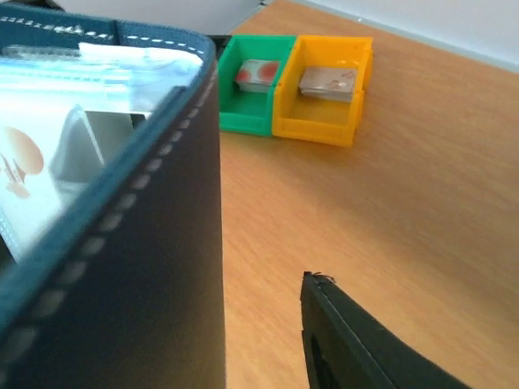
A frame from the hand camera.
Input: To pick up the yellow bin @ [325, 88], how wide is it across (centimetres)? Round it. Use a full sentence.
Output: A gripper closing on the yellow bin @ [325, 88] needs an opening of about 12 cm.
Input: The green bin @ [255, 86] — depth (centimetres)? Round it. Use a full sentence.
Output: The z-distance from the camera to the green bin @ [255, 86] is 65 cm.
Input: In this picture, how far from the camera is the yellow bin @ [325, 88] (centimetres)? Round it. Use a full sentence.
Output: From the lens, the yellow bin @ [325, 88] is about 59 cm away.
